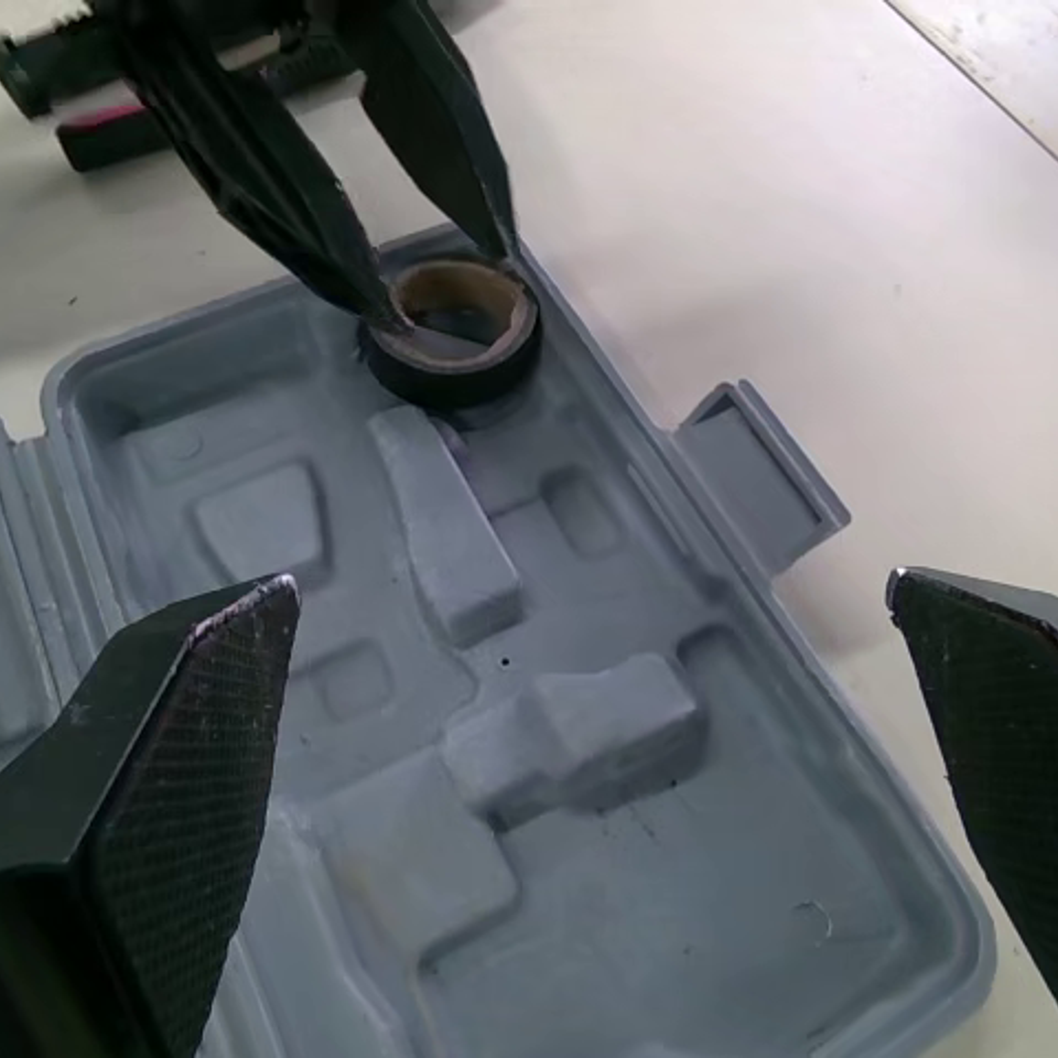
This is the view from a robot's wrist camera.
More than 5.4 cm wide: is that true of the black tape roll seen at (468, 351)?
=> no
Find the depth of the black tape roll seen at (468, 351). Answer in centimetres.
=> 21.1 cm
